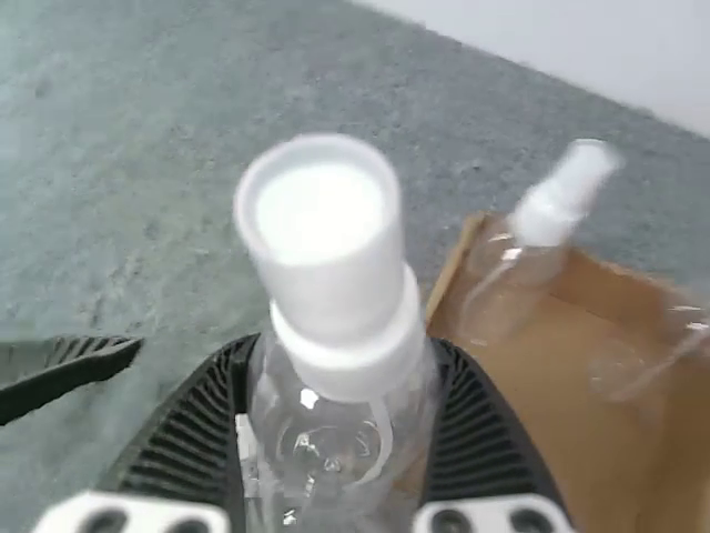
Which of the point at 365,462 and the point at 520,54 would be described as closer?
the point at 365,462

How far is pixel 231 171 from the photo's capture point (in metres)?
0.381

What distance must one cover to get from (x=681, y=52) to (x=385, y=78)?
0.784 feet

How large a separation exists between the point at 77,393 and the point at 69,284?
7.7 cm

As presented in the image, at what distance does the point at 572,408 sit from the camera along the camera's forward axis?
32.6 centimetres

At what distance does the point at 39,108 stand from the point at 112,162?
0.304 feet

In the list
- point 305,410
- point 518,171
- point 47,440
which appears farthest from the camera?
point 518,171

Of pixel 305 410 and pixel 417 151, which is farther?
pixel 417 151

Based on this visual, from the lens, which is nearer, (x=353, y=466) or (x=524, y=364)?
(x=353, y=466)

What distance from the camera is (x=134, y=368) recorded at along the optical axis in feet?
1.031

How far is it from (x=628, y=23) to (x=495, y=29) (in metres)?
0.106

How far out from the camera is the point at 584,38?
1.412ft

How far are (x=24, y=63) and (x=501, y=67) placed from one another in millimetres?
412

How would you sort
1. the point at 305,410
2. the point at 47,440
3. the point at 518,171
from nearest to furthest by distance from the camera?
the point at 305,410 < the point at 47,440 < the point at 518,171

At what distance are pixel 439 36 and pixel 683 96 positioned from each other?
0.689 ft

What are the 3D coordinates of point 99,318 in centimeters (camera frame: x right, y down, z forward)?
(-16.4, 3.5, 33.0)

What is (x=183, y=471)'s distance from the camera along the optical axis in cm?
8.6

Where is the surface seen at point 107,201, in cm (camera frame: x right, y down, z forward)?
(-17.7, -4.5, 36.6)

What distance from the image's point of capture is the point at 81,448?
11.36 inches

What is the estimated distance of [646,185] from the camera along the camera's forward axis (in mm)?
417

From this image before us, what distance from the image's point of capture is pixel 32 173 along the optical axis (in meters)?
0.377

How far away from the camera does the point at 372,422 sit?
114 millimetres

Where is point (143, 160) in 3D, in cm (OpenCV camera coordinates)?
(-15.8, -7.9, 38.4)
